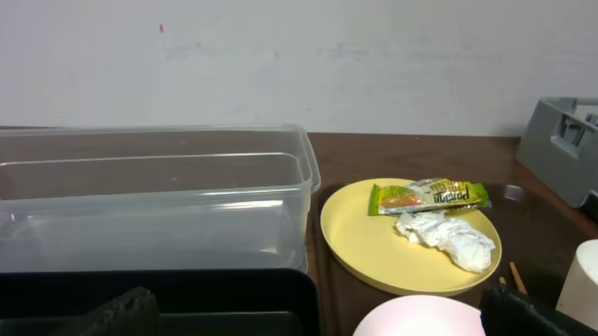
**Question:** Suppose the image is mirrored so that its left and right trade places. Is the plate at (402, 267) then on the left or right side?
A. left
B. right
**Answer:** A

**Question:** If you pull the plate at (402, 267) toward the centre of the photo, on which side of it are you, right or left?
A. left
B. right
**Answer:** A

